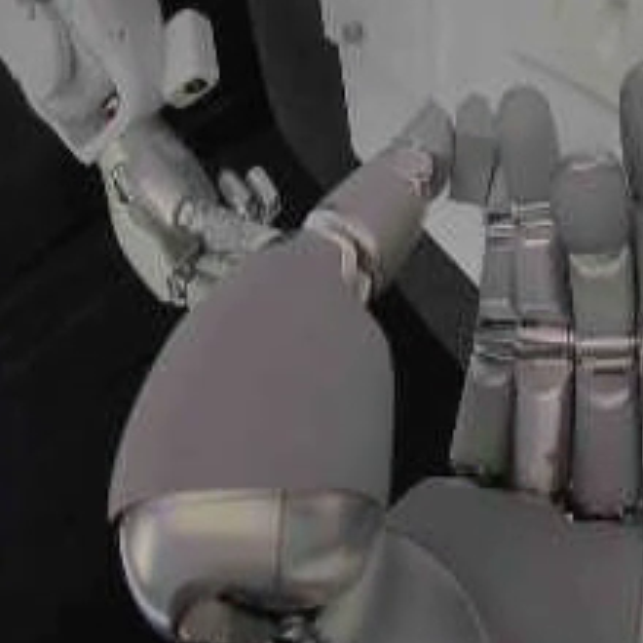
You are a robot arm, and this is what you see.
Looking through the camera, the point at (448,249) is about 12.0 in away.
As far as I can tell, the point at (97,442) is 38.0 in from the camera.
The range offset of the point at (401,97) beyond the point at (109,147) is 2.4 in.
The point at (472,232) lies at roughly 10.3 in from the camera.
Measured in 3D, the distance from the point at (472,232) to the point at (539,33) is 5.4 in.
The depth of the point at (115,299) is 47.2 in.
The distance from the camera to the point at (539,33) comes out to 5.4 in.
The distance of the point at (115,299) from the point at (97,442) is about 14.9 in.
